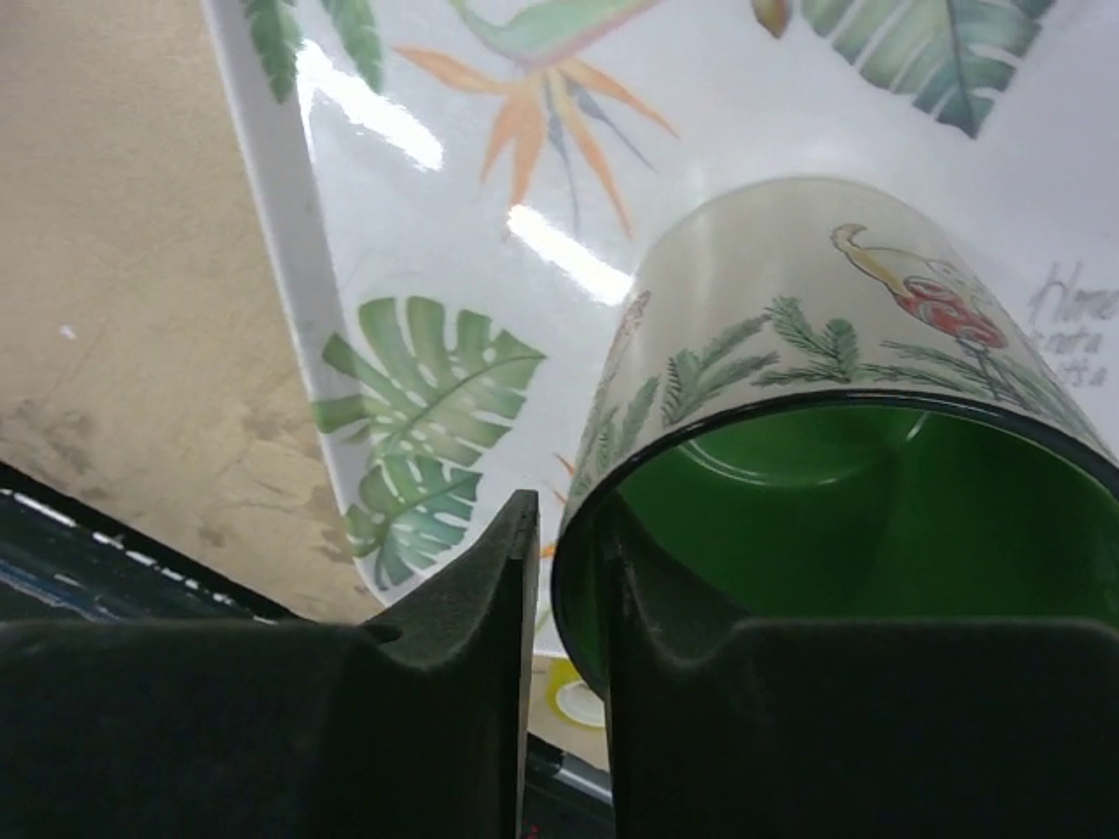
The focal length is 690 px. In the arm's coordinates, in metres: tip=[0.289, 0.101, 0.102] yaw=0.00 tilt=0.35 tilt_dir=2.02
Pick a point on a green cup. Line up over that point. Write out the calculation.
Green cup: at (826, 423)
Where the gripper would land: (566, 501)
Offset right in the picture ≈ 0.069 m
Offset up in the picture ≈ -0.022 m, after correcting for the viewing angle (in raw pixels, the point is above the landing spot)
Picture right, in the arm's axes = (cos(yaw), sin(yaw)) = (cos(0.00), sin(0.00)) = (1.000, 0.000)
Picture up, in the arm's axes = (-sin(yaw), cos(yaw)) = (0.000, 1.000)
Move = offset right × picture right + offset up × picture up = 0.069 × (1.000, 0.000) + (-0.022) × (0.000, 1.000) = (0.069, -0.022) m
New position = tip + move = (0.289, 0.101) + (0.069, -0.022) = (0.358, 0.079) m
Distance to move = √(0.069² + (-0.022)²) = 0.072 m
Already lined up (within 0.02 m)? 0.072 ≥ 0.02, so no
